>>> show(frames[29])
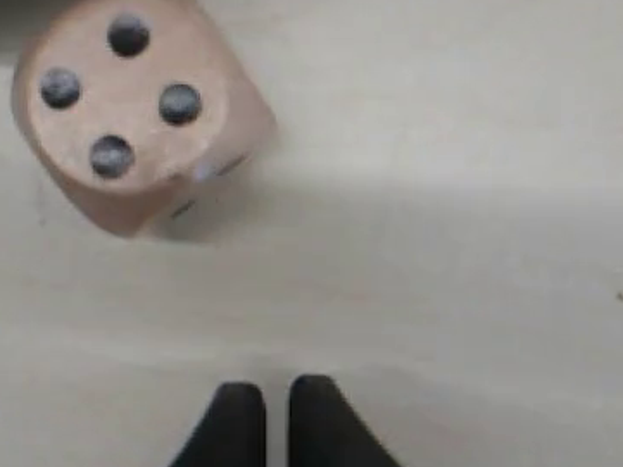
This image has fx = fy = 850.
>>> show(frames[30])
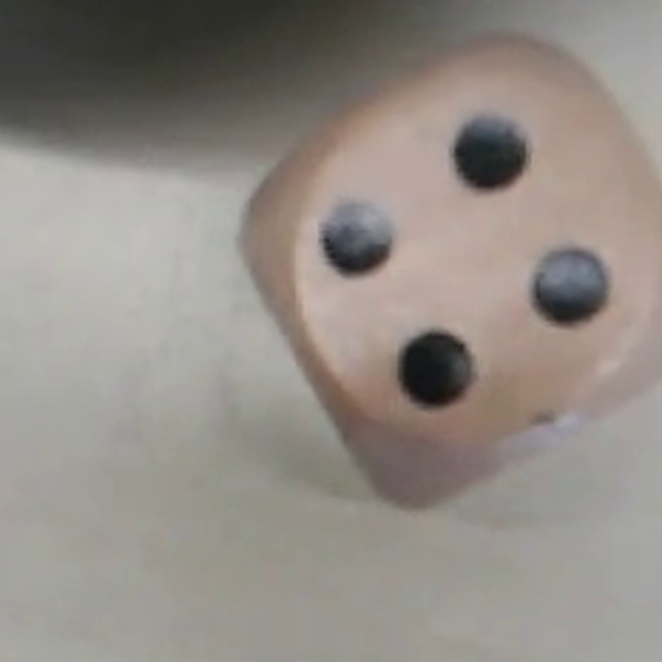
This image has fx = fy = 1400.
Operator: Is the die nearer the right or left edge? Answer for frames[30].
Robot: right
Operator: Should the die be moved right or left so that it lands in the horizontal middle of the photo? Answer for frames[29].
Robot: right
